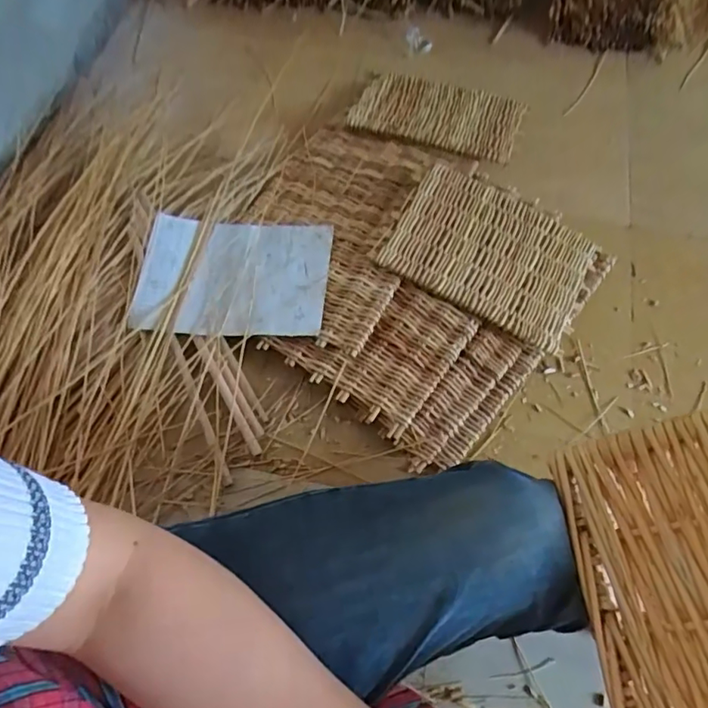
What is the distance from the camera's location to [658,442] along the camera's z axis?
0.38 m

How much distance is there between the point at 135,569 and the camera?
31.0 centimetres

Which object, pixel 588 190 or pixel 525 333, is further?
pixel 588 190

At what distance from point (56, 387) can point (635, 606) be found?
750mm

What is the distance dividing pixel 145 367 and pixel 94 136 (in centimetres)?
47.3

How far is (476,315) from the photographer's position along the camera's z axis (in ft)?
2.82

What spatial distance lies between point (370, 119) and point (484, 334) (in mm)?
554

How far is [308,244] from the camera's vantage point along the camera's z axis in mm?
917

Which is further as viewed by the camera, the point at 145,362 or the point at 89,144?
the point at 89,144

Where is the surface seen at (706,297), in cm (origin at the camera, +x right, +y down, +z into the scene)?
(61.1, -9.8, 93.2)

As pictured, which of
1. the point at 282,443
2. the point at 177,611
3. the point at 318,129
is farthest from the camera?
the point at 318,129

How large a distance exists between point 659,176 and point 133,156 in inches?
42.11

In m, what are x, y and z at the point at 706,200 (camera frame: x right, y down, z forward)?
(0.705, -0.308, 1.079)

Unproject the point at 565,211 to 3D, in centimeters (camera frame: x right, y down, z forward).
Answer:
(40.2, -27.1, 102.4)

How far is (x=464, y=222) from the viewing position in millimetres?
910

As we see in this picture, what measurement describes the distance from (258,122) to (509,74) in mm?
565

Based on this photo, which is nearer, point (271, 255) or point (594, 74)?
point (271, 255)

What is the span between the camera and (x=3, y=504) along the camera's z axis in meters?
0.25

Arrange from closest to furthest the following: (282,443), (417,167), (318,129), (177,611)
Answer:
(177,611), (282,443), (417,167), (318,129)

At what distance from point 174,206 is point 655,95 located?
3.400 ft

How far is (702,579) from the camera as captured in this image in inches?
13.76

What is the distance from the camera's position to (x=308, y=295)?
862 millimetres

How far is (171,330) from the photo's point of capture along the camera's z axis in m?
0.85
